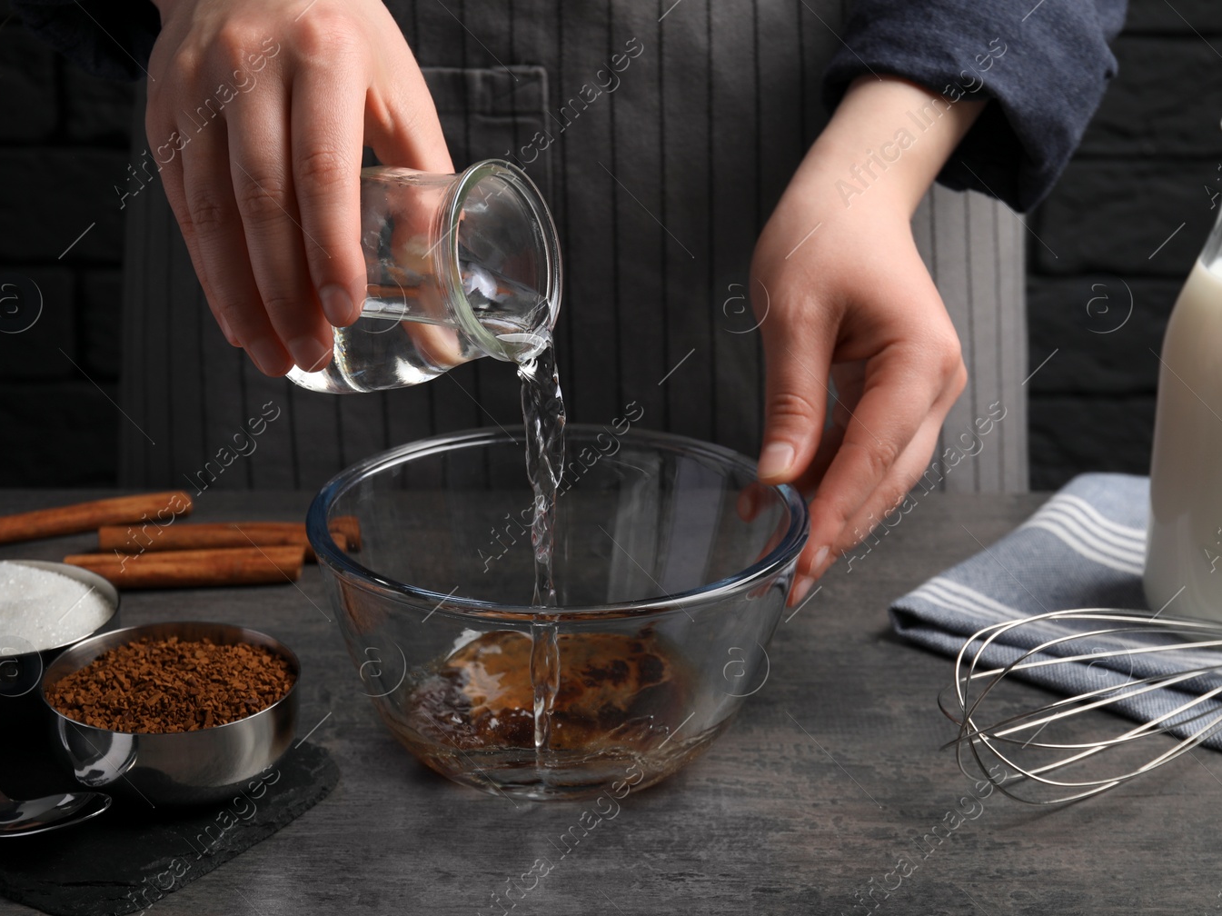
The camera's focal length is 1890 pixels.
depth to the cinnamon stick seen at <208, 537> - 931 mm.
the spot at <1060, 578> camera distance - 890 mm.
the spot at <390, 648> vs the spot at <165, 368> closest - The spot at <390, 648>.
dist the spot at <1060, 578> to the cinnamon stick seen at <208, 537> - 410 mm.
